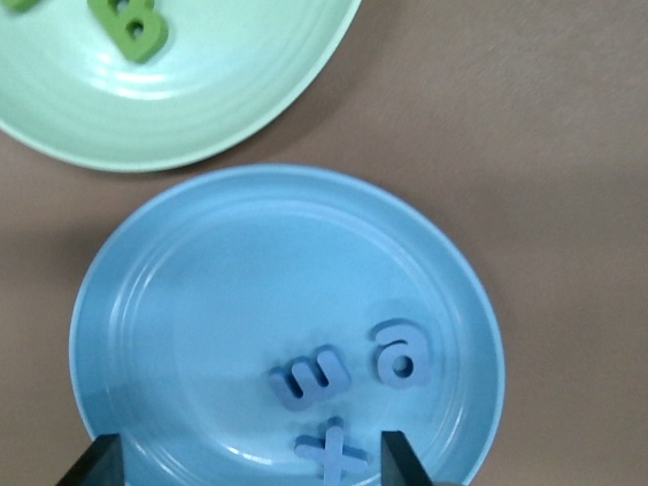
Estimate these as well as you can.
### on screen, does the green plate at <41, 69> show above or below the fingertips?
Above

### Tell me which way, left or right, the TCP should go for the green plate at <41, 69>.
Left

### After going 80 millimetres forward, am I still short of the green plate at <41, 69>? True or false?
False

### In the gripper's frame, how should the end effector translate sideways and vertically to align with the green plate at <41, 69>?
Left 96 millimetres, then up 148 millimetres

